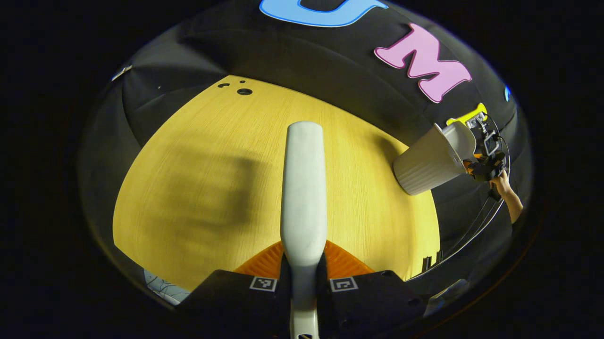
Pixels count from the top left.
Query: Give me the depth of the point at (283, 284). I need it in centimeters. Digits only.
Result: 6.6
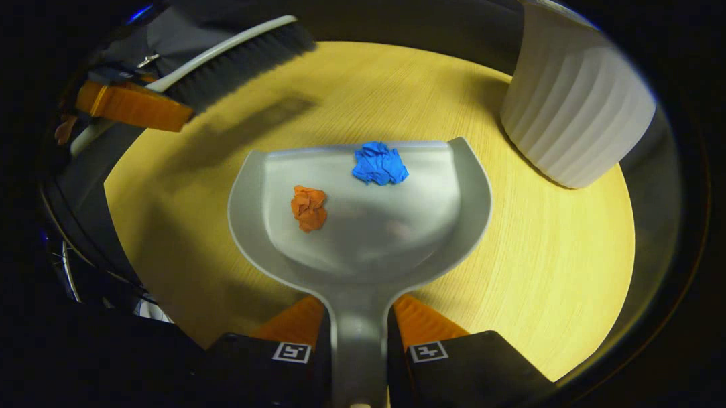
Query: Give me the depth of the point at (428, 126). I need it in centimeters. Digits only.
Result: 24.1
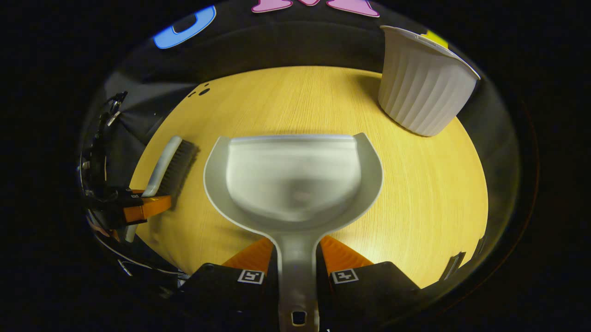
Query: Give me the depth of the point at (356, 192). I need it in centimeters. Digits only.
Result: 16.5
